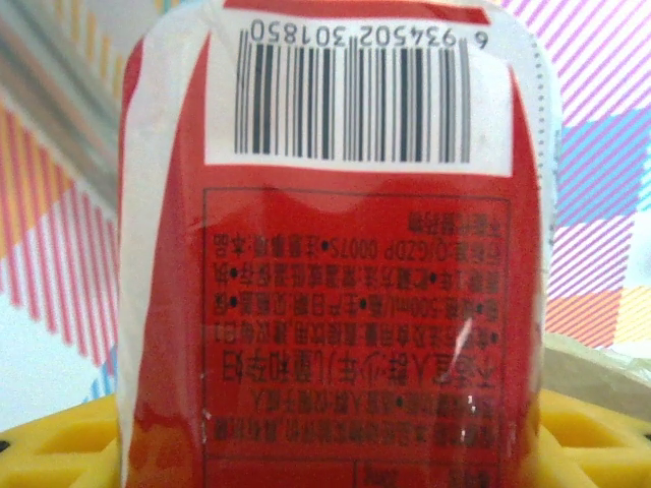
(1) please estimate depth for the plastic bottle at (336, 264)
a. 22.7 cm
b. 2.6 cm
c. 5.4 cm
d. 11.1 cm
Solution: c. 5.4 cm
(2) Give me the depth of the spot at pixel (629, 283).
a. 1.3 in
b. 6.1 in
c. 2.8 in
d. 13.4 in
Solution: d. 13.4 in
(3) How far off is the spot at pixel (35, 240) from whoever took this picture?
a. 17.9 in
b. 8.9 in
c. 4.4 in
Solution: b. 8.9 in
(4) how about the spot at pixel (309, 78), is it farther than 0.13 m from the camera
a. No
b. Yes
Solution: a. No
